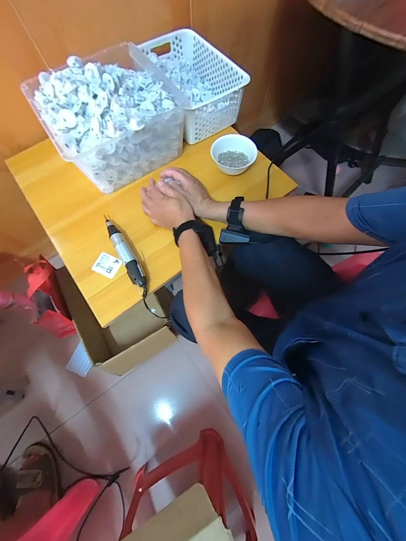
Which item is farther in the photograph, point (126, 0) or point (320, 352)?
point (126, 0)

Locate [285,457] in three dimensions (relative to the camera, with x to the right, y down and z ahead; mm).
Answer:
(59, 135, 147)

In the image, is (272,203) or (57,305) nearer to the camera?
(272,203)

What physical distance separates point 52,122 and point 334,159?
124.6 cm

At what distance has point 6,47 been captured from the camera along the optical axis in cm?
45.8

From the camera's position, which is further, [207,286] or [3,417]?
[3,417]

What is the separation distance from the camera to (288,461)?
14.5 cm

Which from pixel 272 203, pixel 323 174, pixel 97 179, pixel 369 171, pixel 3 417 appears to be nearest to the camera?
pixel 272 203

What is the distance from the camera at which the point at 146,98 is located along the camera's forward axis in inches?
18.70

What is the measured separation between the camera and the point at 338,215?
0.353m

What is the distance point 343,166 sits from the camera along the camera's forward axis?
1088 mm

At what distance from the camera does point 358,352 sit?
19.2 cm

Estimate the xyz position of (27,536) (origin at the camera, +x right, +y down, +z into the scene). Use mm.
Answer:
(-442, 668, 515)

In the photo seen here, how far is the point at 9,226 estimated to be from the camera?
747mm

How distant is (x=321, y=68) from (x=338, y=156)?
0.424 metres

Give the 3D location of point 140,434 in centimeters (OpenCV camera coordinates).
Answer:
(-24.0, 62.5, 78.2)

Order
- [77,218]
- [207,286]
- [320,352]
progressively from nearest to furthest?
[320,352]
[207,286]
[77,218]

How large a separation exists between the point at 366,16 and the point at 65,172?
754mm

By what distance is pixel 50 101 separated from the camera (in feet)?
1.486

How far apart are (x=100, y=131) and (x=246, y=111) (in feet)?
3.002

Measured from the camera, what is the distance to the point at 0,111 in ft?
1.726

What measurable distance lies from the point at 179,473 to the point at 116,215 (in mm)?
771

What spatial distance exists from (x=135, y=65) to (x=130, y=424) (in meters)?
1.169
